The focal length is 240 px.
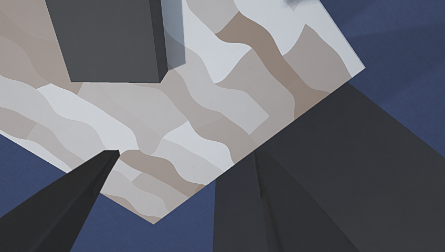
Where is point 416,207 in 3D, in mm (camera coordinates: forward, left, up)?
(363, -292, -123)

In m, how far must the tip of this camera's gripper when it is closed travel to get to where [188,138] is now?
0.282

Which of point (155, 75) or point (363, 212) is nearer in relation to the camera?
point (155, 75)

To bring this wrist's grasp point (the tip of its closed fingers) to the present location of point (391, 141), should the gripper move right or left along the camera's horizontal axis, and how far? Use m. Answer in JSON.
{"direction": "right", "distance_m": 0.344}

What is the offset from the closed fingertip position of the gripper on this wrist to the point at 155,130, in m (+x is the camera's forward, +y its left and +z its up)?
(0.271, 0.092, 0.008)

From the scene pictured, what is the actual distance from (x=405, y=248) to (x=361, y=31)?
0.983 m

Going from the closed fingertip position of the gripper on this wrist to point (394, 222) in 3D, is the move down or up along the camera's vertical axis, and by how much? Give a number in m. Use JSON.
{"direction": "down", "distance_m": 0.134}

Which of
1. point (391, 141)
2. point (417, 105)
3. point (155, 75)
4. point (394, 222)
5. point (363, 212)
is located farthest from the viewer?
point (417, 105)

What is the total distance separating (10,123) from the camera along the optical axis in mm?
401

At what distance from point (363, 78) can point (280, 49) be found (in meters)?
1.020

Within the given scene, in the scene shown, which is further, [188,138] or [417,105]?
[417,105]

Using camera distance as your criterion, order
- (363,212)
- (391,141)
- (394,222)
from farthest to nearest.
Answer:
(391,141), (363,212), (394,222)

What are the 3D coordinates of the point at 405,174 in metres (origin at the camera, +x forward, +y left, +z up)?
(0.405, -0.308, -0.082)

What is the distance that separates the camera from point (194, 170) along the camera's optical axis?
1.481 ft

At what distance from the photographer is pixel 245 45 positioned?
0.336 metres

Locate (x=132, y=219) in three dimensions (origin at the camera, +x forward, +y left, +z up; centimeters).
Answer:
(168.3, 62.9, -65.4)

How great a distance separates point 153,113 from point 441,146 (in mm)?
1661

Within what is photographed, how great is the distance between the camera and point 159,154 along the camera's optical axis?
1.419ft

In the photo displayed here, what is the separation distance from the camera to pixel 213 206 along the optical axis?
1.613 metres

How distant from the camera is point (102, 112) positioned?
0.390m

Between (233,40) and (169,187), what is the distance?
0.985 feet

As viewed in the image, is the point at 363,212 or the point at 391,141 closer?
the point at 363,212

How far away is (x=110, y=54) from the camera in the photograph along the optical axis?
29.1 centimetres

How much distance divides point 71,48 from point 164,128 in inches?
6.83

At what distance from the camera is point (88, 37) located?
28.1 cm

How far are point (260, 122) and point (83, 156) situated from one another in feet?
1.057

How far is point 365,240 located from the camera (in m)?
0.384
